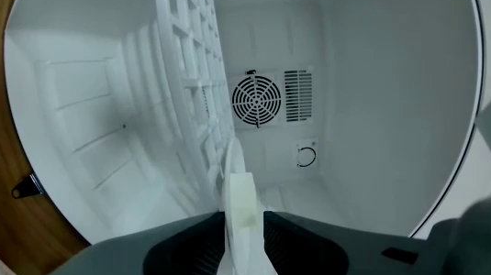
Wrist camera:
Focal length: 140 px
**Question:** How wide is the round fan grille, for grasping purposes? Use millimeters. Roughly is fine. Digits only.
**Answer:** 88

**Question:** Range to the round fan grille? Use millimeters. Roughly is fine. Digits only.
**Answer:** 233

